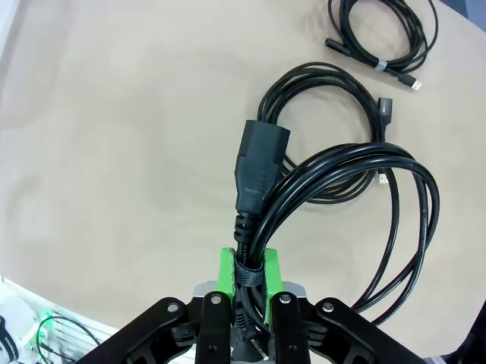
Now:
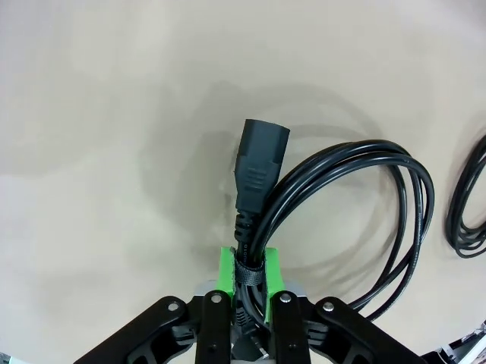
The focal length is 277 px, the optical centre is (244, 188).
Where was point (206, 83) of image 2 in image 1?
[82, 77]
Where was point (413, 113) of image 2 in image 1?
[185, 72]
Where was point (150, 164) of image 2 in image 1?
[62, 114]
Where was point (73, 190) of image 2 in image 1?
[35, 128]
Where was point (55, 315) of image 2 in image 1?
[16, 212]
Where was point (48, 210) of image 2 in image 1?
[25, 139]
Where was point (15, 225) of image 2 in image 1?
[11, 149]
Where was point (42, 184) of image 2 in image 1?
[25, 126]
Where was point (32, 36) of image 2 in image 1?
[31, 64]
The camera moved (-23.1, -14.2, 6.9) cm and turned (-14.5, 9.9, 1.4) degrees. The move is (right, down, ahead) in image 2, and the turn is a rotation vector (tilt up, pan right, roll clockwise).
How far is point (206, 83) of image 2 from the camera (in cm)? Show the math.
Same point in image 1: (82, 77)
Lens distortion: too large to triangulate
Estimated depth: about 13.6 cm
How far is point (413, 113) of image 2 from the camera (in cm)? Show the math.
Same point in image 1: (185, 72)
Lens distortion: too large to triangulate
Estimated depth: about 16.1 cm
